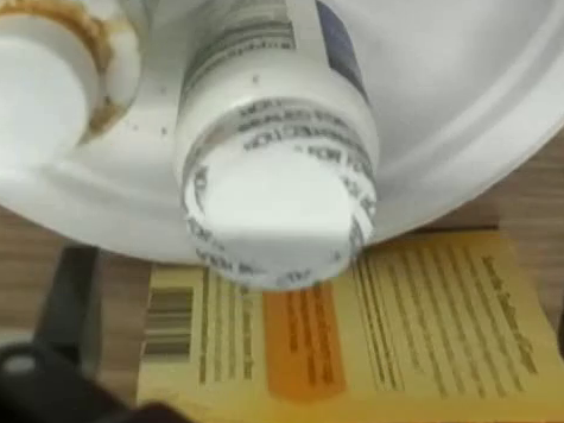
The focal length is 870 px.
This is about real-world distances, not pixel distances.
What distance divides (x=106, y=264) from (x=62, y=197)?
42mm

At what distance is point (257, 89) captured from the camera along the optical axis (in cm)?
18.1

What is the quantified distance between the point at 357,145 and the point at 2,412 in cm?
9.6

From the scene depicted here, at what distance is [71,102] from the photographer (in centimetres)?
14.8

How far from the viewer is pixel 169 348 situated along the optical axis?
0.240 metres

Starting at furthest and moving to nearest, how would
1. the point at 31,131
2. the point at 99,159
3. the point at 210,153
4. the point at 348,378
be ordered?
the point at 99,159
the point at 348,378
the point at 210,153
the point at 31,131

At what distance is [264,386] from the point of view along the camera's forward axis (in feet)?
0.748

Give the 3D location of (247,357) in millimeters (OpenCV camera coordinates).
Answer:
(-10, 39, 237)

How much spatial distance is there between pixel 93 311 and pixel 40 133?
0.036 meters

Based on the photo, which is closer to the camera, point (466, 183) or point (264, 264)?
point (264, 264)

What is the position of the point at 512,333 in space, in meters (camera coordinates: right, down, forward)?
(0.060, 0.032, 0.242)

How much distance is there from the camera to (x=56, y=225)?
10.16 inches

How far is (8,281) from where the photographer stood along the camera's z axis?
293 mm

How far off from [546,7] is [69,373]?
17.2 centimetres

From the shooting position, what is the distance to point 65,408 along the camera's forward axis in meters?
0.104

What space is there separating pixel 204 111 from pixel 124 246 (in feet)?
0.302

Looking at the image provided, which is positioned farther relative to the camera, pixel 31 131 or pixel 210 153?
pixel 210 153

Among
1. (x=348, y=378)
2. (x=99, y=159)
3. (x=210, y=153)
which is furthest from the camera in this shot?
(x=99, y=159)

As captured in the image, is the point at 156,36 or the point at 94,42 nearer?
the point at 94,42

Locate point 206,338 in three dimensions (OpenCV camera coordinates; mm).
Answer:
(-22, 35, 243)

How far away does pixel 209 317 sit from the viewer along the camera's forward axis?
251 millimetres

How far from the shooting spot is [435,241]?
10.95 inches

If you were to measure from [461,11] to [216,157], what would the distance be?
103 millimetres
